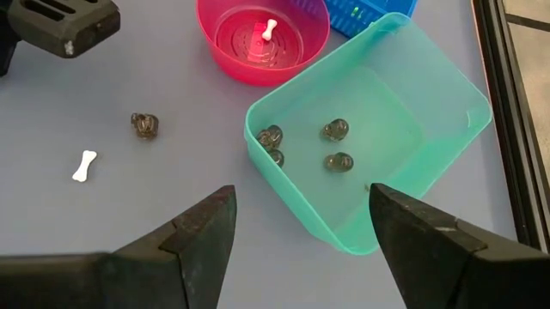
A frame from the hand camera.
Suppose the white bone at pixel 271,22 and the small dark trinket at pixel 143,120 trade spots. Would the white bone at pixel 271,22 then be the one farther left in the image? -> yes
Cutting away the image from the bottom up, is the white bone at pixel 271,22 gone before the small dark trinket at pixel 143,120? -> no
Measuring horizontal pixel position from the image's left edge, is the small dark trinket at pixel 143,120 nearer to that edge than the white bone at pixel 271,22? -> yes
